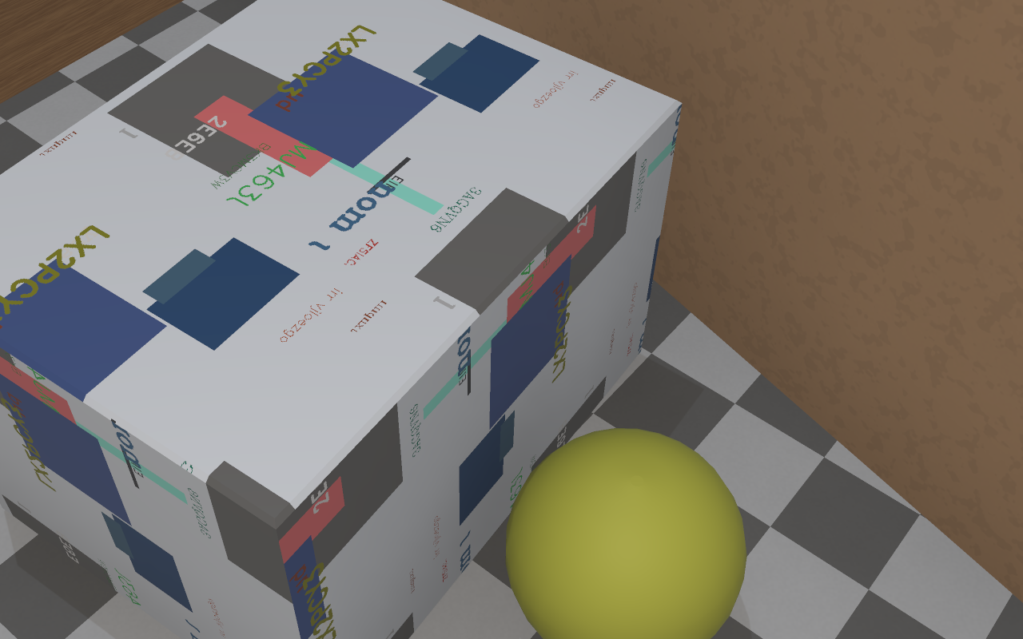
1. In this image, is the ball at column 625, row 541 over 400 mm away from the camera? Return JSON.
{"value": false}
2. What is the distance between the camera and the point at column 155, row 249 (mm)? Return JSON.
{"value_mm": 178}
3. Please tell me the depth of the point at column 55, row 508 as seen from the camera. I need it in mm. Return JSON.
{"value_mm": 203}
4. Is the point at column 259, row 529 located more distant from the camera compared to the point at column 666, row 226? Return JSON.
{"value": false}
5. Estimate the distance from the camera to the point at column 265, row 78. I need it in mm. Return JSON.
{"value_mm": 205}
6. From the camera, how far is the point at column 935, row 566 (mm)? Return JSON.
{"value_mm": 223}
7. Report the depth value at the point at column 808, row 287. I need it in mm. Return JSON.
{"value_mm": 227}
